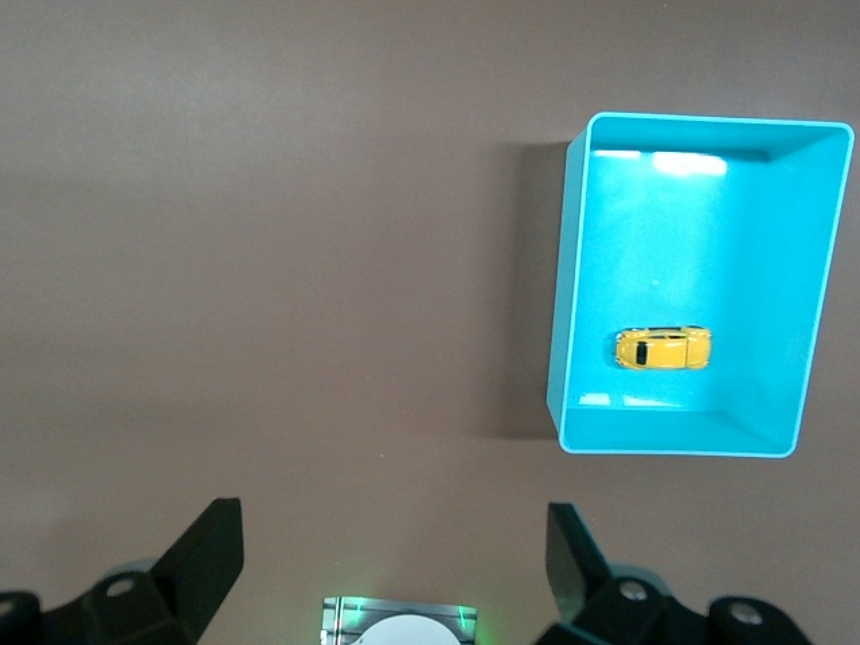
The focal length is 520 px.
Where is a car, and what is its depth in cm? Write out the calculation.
Location: (663, 348)
Edges: (616, 348), (710, 348)
Size in pixels = 710 − 616 = 94 px
Physical size ≈ 10.2 cm
Depth = focal length × physical size ÷ size in pixels = 520 × 10.2 ÷ 94 = 56.4 cm
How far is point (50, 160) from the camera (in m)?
0.55
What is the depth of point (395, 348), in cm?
59.1
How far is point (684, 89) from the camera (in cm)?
54.3
